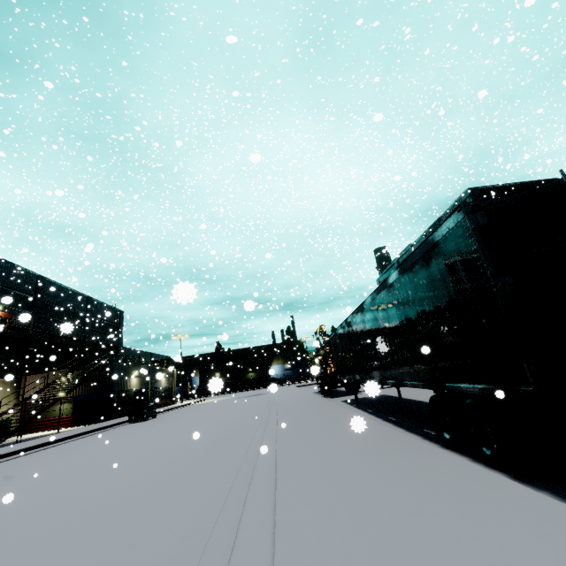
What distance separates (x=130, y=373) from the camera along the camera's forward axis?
29.8 meters

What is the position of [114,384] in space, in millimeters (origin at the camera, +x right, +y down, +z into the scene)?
(-15627, 9393, 26250)

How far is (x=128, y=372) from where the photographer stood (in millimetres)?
29438

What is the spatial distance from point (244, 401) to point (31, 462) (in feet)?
59.6

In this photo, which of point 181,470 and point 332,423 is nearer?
point 181,470

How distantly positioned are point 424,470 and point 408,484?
49 centimetres

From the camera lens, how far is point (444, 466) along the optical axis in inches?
141

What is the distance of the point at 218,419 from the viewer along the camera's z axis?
15.4 metres

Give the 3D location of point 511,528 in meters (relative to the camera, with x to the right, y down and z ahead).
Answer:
(1.77, 1.90, 2.20)

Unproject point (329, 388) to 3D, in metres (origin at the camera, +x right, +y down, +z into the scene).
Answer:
(3.42, 7.79, 20.86)

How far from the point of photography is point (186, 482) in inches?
213

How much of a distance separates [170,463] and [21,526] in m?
3.00

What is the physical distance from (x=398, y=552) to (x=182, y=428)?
14.0 m

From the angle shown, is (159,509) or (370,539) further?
(159,509)

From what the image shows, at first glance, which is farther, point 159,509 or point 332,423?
point 332,423

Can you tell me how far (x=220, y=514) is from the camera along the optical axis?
3.62 m

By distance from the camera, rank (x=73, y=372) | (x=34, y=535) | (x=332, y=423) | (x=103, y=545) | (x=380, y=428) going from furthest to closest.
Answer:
(x=73, y=372) > (x=332, y=423) > (x=380, y=428) > (x=34, y=535) > (x=103, y=545)

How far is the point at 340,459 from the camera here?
4.49 meters

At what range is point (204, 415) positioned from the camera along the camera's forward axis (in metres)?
19.3

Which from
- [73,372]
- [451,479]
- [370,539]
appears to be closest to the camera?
[370,539]

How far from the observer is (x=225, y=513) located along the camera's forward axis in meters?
3.62

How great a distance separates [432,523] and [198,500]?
3.55 metres

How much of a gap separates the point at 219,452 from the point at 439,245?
7.30 metres
